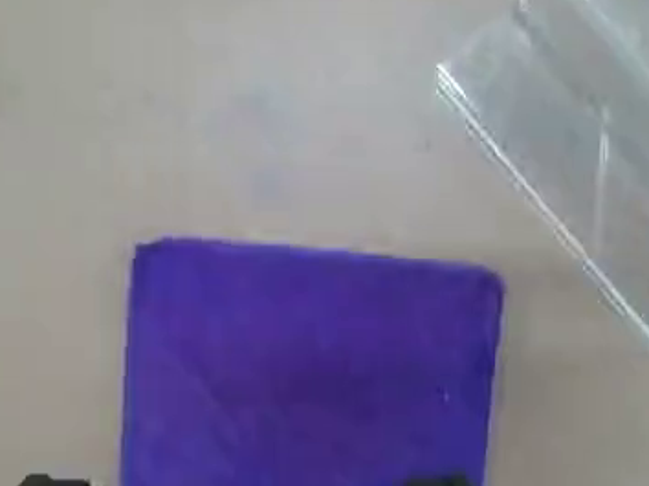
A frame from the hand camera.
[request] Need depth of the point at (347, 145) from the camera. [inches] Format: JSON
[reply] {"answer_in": 21.2}
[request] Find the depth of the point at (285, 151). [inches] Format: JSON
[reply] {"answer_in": 21.3}
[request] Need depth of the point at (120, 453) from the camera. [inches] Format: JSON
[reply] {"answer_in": 22.6}
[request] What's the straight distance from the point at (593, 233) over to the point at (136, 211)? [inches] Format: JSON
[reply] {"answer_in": 13.7}
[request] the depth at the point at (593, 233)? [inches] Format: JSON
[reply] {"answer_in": 21.2}
